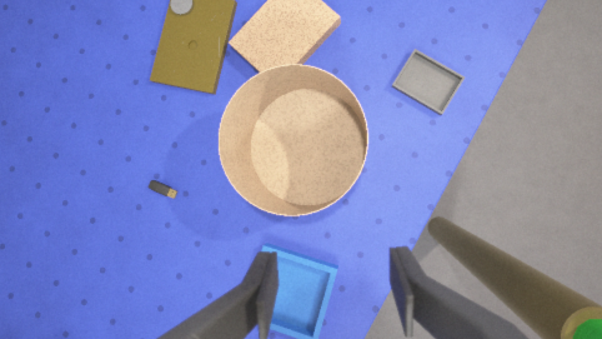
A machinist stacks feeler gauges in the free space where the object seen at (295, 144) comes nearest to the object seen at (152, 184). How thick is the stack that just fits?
122 mm
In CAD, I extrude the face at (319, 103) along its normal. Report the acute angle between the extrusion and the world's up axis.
0°
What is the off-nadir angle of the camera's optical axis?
10°
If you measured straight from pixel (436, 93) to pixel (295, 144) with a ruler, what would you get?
222 mm
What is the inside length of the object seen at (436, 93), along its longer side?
77 mm
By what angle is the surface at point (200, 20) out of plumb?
90°
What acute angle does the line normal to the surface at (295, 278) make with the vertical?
0°
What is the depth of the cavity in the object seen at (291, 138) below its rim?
117 mm
